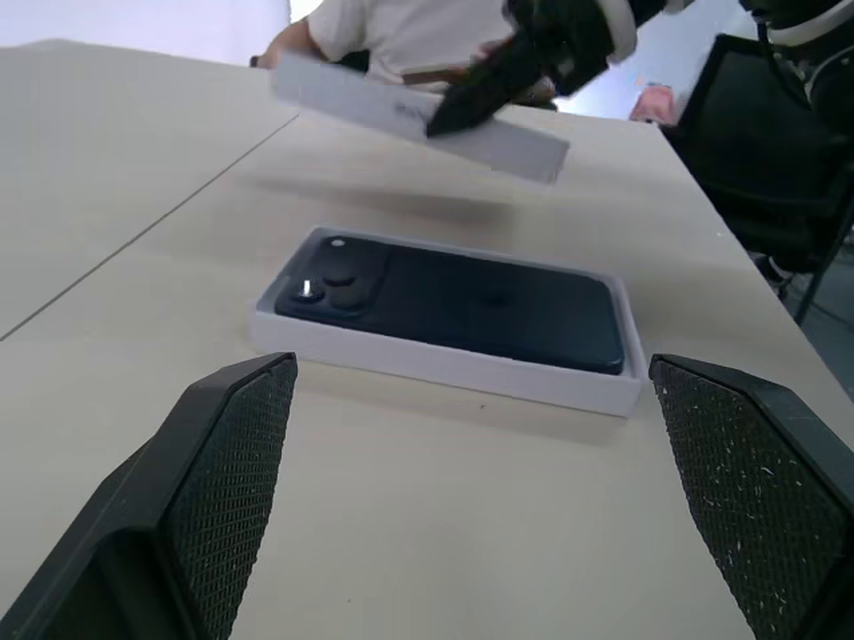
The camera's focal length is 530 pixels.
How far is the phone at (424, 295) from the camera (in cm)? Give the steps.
Physical size ≈ 16.0 cm
Edges: (290, 273), (617, 328)
Apparent size = √((617 - 290)² + (328 - 273)²) = 332 px
Distance from the camera = focal length × physical size / apparent size = 530 × 16.0 / 332 = 25.5 cm
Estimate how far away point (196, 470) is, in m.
0.063
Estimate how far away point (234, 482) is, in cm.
7.2
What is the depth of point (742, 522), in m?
0.074
